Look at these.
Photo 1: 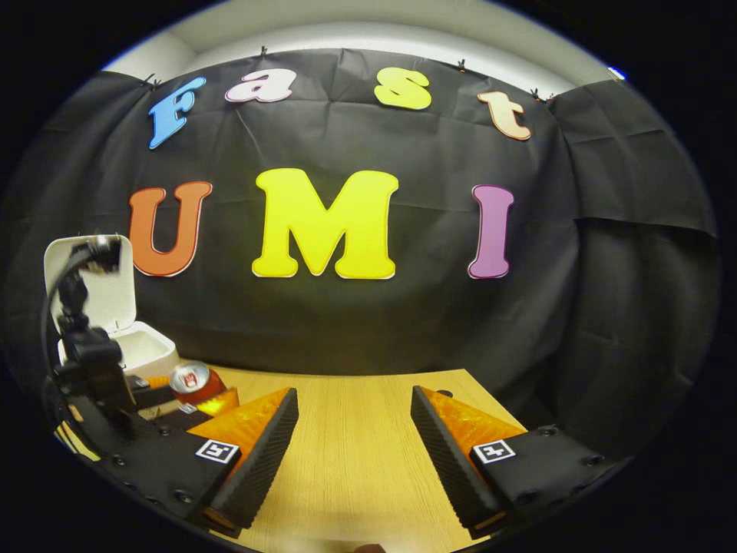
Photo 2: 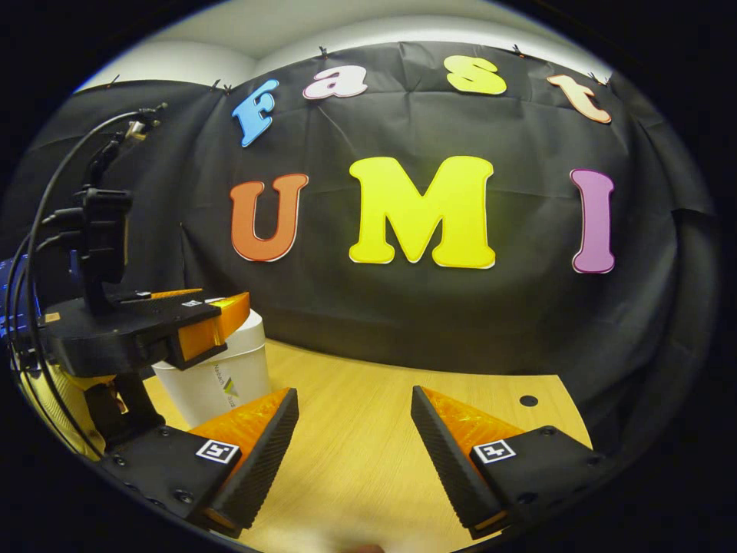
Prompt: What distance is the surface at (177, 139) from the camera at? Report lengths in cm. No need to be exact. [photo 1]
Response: 48 centimetres

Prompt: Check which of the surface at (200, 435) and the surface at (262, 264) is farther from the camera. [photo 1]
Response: the surface at (262, 264)

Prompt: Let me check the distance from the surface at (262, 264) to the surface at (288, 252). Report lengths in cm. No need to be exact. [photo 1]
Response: 7 centimetres

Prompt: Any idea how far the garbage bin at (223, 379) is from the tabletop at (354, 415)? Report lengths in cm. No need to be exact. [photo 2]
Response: 29 centimetres

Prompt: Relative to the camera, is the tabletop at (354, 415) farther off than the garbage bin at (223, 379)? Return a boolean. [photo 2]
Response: true

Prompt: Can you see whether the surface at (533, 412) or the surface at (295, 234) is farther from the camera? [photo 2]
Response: the surface at (295, 234)

